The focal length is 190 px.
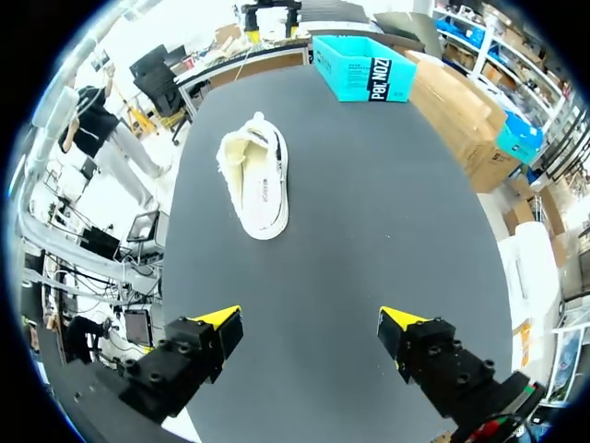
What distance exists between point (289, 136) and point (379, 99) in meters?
0.304

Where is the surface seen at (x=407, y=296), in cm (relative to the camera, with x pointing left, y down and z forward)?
(-15.3, 9.4, 26.0)

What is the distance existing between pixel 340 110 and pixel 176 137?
2.309m

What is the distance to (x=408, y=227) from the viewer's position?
300mm

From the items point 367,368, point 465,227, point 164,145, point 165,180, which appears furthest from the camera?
point 164,145

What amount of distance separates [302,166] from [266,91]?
381mm

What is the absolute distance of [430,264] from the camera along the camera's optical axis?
274mm

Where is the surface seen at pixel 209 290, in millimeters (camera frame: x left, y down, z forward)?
(164, 92, 286)

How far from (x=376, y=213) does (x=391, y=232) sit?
0.040m

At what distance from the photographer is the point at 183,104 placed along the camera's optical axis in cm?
133.7

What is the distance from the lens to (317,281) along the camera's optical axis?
0.920 ft

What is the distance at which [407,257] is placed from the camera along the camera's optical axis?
0.282m

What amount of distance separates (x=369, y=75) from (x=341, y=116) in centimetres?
15.0

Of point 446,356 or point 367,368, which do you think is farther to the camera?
point 367,368

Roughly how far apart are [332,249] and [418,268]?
0.147 metres

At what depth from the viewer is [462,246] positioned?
278 millimetres

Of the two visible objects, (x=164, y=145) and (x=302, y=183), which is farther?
(x=164, y=145)

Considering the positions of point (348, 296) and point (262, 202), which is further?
point (262, 202)

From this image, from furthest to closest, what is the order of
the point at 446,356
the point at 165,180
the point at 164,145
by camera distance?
the point at 164,145
the point at 165,180
the point at 446,356

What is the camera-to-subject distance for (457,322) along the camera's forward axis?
0.231 meters

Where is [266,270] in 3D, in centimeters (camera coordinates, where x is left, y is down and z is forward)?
(6.3, 5.5, 29.2)

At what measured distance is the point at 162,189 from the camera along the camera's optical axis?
56.43 inches

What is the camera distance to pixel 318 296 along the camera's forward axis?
0.273 metres
